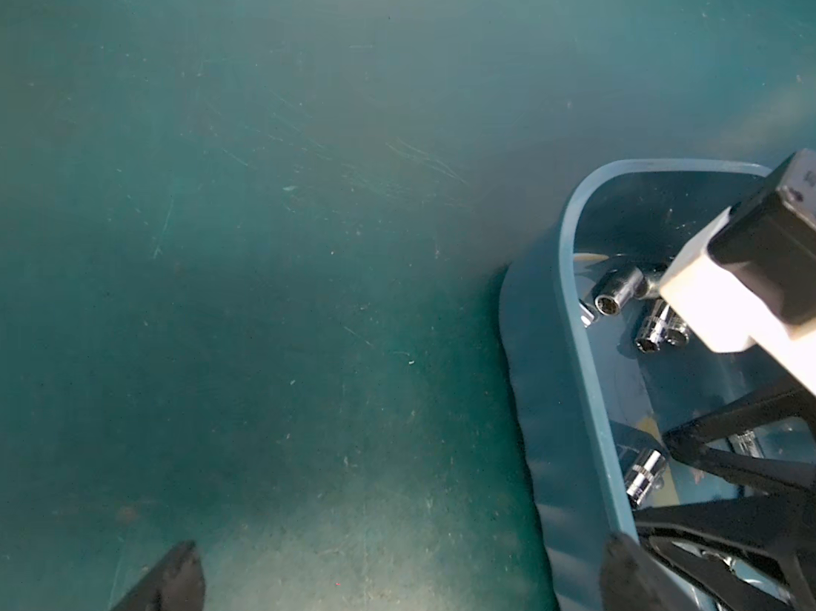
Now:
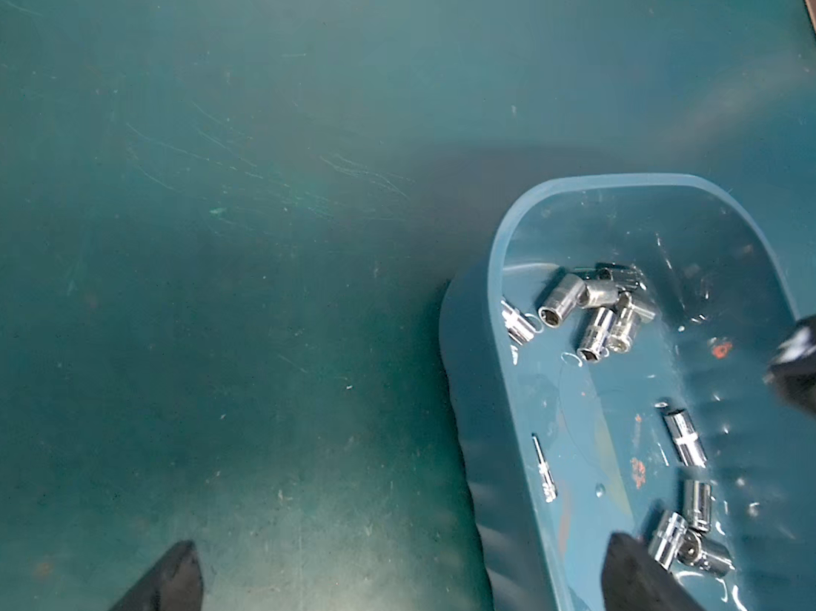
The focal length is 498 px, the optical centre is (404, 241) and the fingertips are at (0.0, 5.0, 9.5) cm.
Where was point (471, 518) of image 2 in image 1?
[530, 497]
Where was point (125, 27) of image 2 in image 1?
[208, 16]
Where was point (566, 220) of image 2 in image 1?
[624, 209]
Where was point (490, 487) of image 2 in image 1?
[553, 463]
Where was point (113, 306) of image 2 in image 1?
[194, 272]
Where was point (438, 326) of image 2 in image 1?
[498, 308]
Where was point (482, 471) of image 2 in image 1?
[544, 448]
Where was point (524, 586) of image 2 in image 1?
[590, 561]
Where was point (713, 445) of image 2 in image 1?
[774, 444]
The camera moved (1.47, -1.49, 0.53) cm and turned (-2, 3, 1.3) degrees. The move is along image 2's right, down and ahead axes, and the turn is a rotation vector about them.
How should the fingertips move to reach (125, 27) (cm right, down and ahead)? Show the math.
Same point in image 1: (208, 16)
Lens distortion: small
Corrected for the turn = (208, 16) rotated by (2, -3, -1.3) degrees = (168, -6)
Disparity in x = 168 − 125 = 43 px
Pixels from centre = 168 − 404 = -236 px
Depth = (focal length × move right − pixels from centre × move ahead) ÷ disparity = (498 × 1.47 − (-236) × 0.53) ÷ 43 = (732.06 − (-125.08)) ÷ 43 = 857.14 ÷ 43 = 19.9 cm
Right of the camera ≈ -11.2 cm
Down from the camera ≈ -8.0 cm
From the fingertips = (right, down, depth) − fingertips = (-11.2, -8.0, 19.9) − (0.0, 5.0, 9.5) = (-11.2, -13.0, 10.4) cm
Between the fingers? no
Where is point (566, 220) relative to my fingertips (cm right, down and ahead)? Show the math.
Same point in image 1: (624, 209)
Lens distortion: small
Corrected for the turn = (624, 209) rotated by (2, -3, -1.3) degrees = (593, 188)
Disparity in y = 188 − 220 = -32 px
Pixels from centre = 188 − 241 = -53 px
Depth = (focal length × move down − pixels from centre × move ahead) ÷ disparity = (498 × (-1.49) − (-53) × 0.53) ÷ (-32) = (-742.02 − (-28.09)) ÷ (-32) = -713.93 ÷ (-32) = 22.3 cm
Right of the camera = (x − centre x) × depth ÷ focal length = (566 − 404) × 22.3 ÷ 498 = 7.3 cm
Down from the camera = (y − centre y) × depth ÷ focal length = (220 − 241) × 22.3 ÷ 498 = -0.9 cm
From the fingertips = (right, down, depth) − fingertips = (7.3, -0.9, 22.3) − (0.0, 5.0, 9.5) = (7.3, -5.9, 12.8) cm
Between the fingers? no
